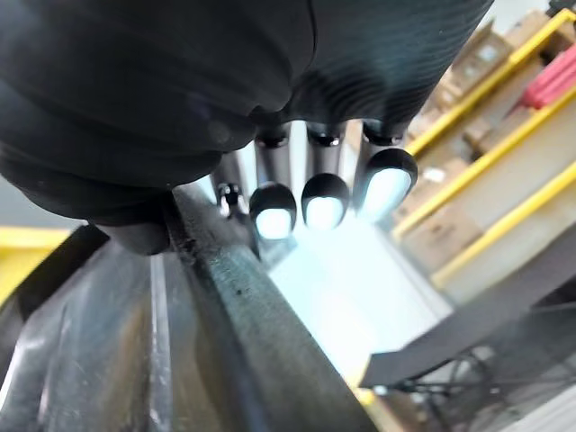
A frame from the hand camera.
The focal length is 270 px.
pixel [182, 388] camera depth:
6.7 centimeters.
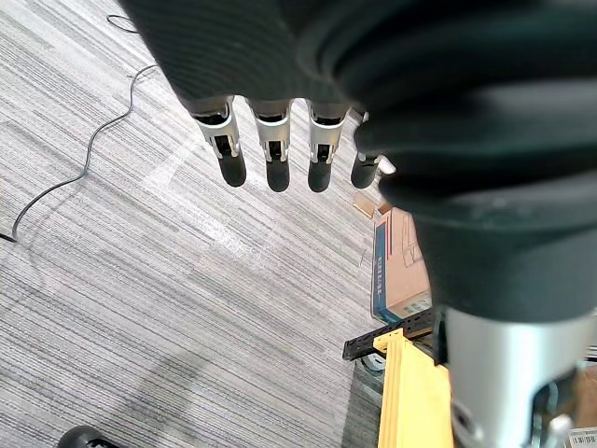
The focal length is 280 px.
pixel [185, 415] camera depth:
52.8 centimeters.
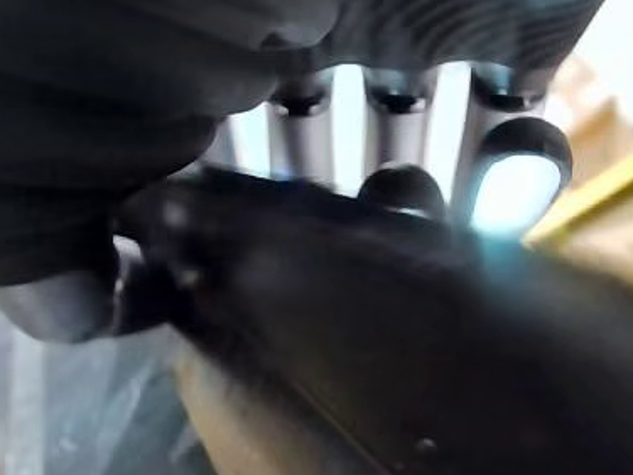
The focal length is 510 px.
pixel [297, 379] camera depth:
6.6 centimeters.
